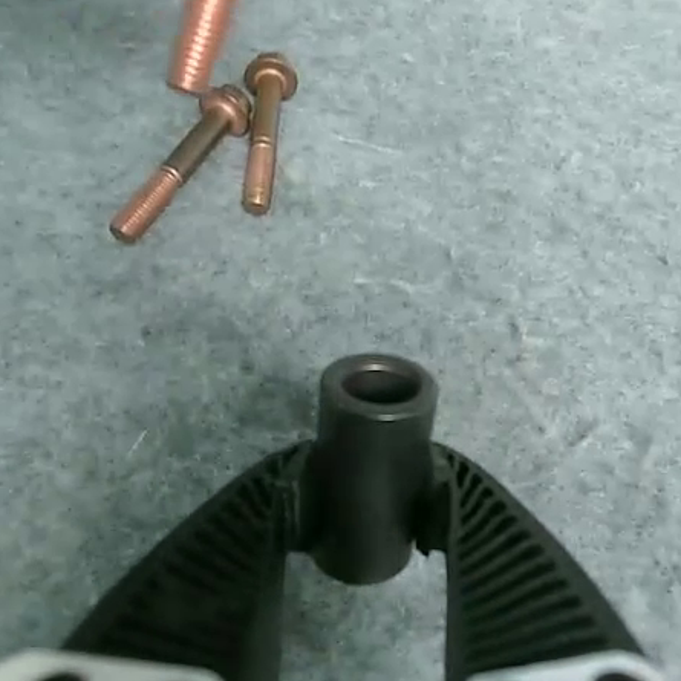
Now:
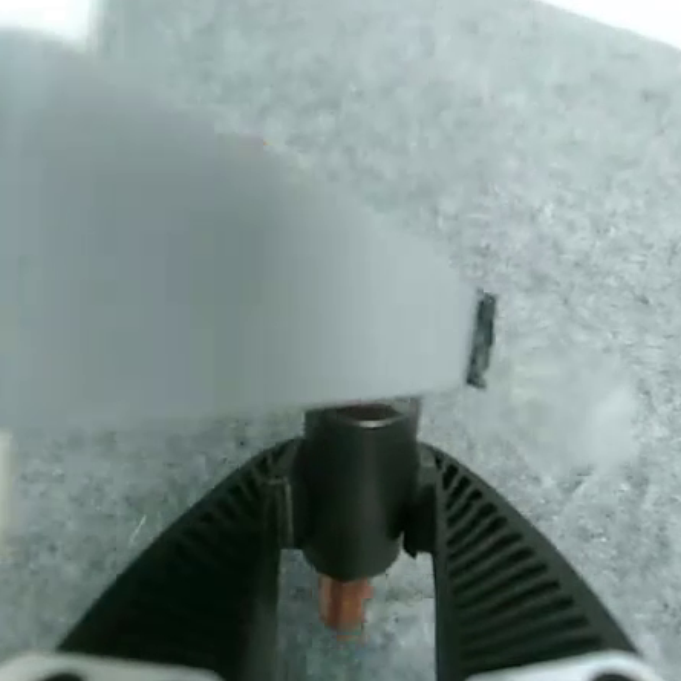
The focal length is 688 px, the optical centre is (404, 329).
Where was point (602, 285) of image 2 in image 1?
[622, 240]
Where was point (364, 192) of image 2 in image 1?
[387, 123]
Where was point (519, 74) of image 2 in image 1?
[555, 14]
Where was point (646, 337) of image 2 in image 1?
[662, 298]
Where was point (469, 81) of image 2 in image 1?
[502, 17]
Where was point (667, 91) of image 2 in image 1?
out of view
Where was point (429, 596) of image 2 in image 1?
hidden
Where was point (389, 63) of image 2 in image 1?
out of view
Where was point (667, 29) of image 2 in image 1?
out of view
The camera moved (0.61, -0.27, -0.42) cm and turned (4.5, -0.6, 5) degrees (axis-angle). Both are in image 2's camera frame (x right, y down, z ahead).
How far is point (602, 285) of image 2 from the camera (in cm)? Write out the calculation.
Match in image 1: (622, 240)
Lens distortion: small
Without the rotation = (622, 240) rotated by (-4.5, 0.6, -5) degrees = (622, 275)
Disparity in x = 622 - 602 = 20 px
Pixels from centre = 622 - 404 = 218 px
Depth = (focal length * move right - pixels from centre * move ahead) / disparity = (688 * 0.61 - 218 * (-0.42)) / 20 = (419.68 - (-91.56)) / 20 = 511.24 / 20 = 25.6 cm
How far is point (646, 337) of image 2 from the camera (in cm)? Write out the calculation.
Match in image 1: (662, 298)
Lens distortion: small
Without the rotation = (662, 298) rotated by (-4.5, 0.6, -5) degrees = (668, 329)
Disparity in x = 668 - 646 = 22 px
Pixels from centre = 668 - 404 = 264 px
Depth = (focal length * move right - pixels from centre * move ahead) / disparity = (688 * 0.61 - 264 * (-0.42)) / 22 = (419.68 - (-110.88)) / 22 = 530.56 / 22 = 24.1 cm
